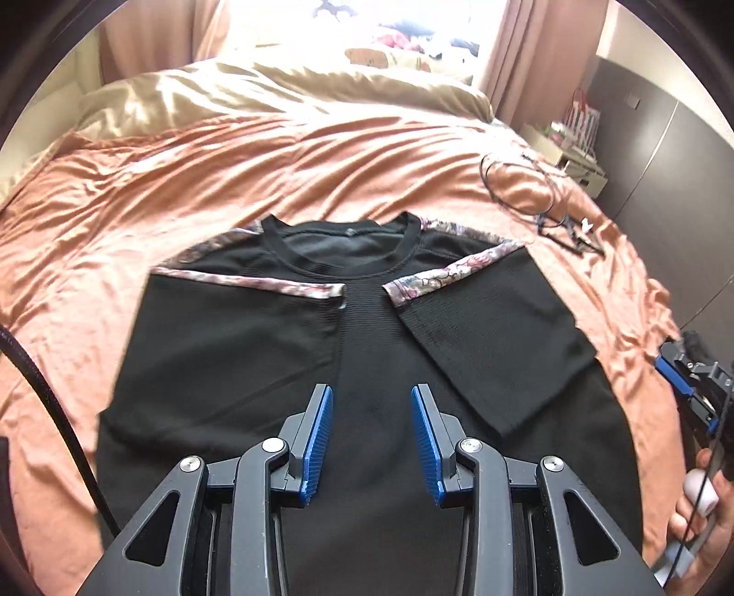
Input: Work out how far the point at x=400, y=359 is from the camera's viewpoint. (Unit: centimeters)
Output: 24.9cm
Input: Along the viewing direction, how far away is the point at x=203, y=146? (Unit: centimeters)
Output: 39.1cm
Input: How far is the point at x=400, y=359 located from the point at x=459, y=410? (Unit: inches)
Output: 2.7in
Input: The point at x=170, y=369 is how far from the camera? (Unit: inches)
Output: 8.1in
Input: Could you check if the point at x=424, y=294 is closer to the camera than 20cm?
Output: no
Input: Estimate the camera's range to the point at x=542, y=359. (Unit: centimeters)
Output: 26.1cm
